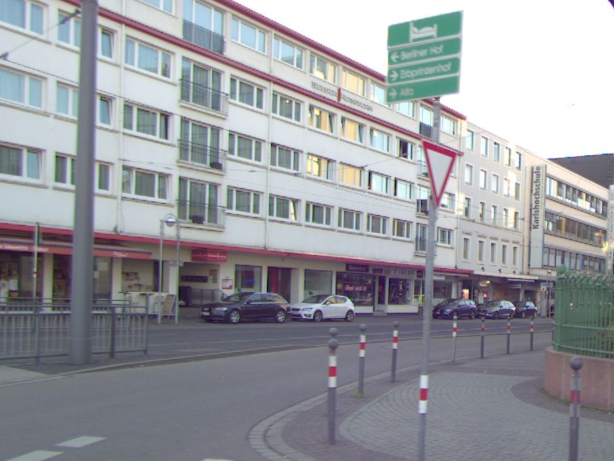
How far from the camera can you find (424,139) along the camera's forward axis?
17.7ft

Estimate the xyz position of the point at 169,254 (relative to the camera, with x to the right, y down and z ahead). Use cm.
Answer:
(-651, 118, 3383)

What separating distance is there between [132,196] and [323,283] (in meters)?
14.5

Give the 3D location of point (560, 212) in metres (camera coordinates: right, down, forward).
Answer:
(28.48, -2.16, 71.52)

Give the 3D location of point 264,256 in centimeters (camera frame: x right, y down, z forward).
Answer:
(-231, 149, 3839)

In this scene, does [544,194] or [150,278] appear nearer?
[150,278]

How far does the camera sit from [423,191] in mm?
5421

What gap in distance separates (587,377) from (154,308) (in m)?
23.0

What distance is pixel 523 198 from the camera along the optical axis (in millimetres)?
64471

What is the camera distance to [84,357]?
11944 millimetres

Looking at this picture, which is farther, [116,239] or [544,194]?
[544,194]

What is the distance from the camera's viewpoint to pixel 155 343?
1583cm

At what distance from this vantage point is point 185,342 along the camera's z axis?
1651 centimetres

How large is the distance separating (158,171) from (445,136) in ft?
97.4

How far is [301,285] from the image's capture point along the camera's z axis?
4404 cm

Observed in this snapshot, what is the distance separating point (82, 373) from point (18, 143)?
21.1m

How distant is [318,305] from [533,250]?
36.1m

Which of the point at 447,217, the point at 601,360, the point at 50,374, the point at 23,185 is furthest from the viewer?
the point at 447,217

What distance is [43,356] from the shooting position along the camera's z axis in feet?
39.6

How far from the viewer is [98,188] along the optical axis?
31.6 metres

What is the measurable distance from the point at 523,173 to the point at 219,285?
130ft

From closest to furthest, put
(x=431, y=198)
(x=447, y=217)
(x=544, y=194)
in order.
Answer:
(x=431, y=198) < (x=447, y=217) < (x=544, y=194)

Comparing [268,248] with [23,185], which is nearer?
[23,185]
